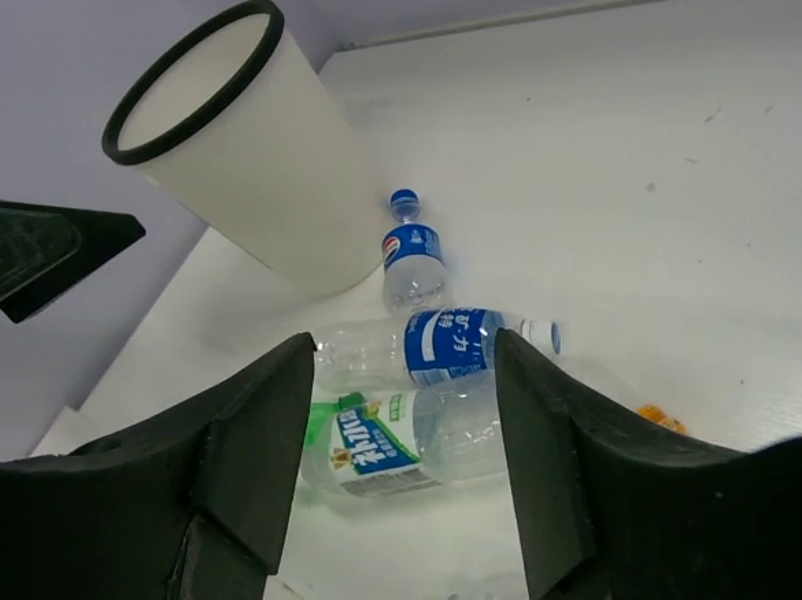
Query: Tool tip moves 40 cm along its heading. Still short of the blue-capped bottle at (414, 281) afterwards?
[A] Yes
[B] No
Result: B
